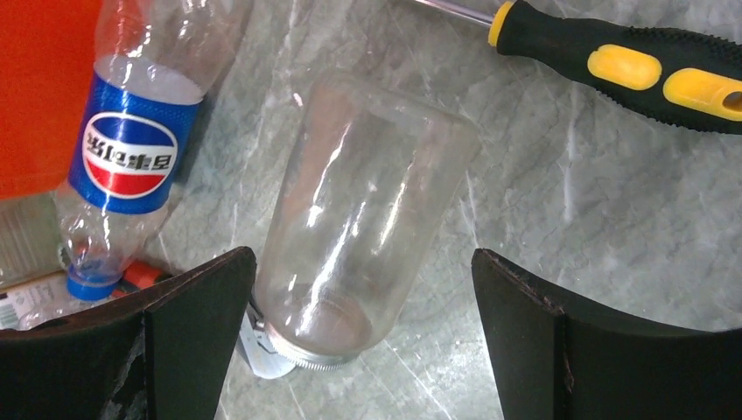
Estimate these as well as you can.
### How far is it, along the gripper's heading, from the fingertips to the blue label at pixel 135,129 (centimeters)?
7.9

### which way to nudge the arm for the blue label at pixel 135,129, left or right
left

